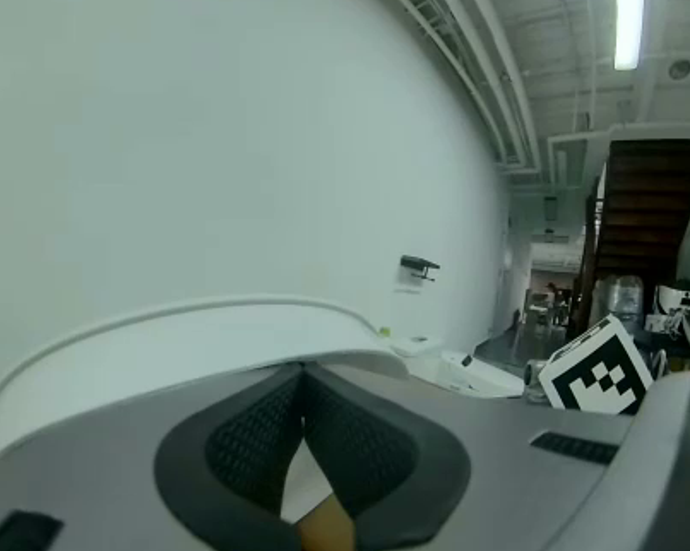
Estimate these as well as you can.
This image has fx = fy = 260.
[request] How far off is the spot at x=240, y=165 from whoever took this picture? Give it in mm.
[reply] approximately 616 millimeters
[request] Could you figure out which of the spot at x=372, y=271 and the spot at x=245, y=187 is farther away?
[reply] the spot at x=372, y=271
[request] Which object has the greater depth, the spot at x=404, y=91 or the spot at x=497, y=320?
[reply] the spot at x=497, y=320
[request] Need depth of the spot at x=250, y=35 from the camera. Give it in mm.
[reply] approximately 543 millimeters
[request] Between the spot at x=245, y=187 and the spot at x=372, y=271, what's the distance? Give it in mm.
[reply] approximately 662 millimeters
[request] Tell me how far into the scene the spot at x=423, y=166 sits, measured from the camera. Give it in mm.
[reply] approximately 1386 millimeters
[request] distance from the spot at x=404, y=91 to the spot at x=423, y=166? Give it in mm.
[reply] approximately 427 millimeters
